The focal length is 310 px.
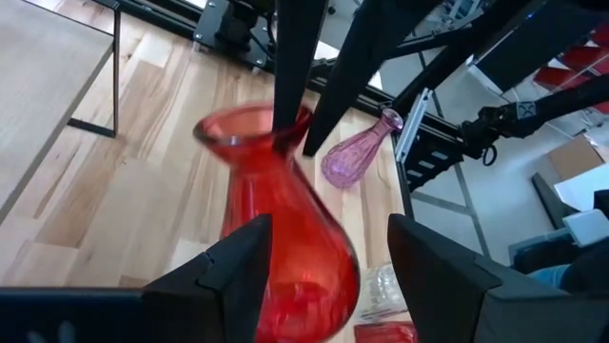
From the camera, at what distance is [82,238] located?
1.010 feet

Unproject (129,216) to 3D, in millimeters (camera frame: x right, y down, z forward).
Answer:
(-195, 47, 339)

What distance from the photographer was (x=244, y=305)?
0.07 meters

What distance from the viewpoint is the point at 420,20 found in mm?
81

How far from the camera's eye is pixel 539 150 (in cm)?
343.0

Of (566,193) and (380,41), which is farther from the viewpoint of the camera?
(566,193)

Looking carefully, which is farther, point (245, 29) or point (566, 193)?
point (566, 193)

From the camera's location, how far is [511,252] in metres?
1.20

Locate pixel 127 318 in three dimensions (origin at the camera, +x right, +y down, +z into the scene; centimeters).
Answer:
(-2.0, 1.6, 3.5)

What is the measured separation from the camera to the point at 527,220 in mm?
2447

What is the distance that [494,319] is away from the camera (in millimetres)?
56

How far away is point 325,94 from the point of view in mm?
96

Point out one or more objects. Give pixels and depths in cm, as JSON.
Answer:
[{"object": "pink vase", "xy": [357, 156], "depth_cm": 48.5}]

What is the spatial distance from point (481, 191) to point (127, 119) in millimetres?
2512

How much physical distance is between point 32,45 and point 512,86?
419.4cm

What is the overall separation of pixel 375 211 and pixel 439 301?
457 mm

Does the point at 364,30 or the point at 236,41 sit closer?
the point at 364,30
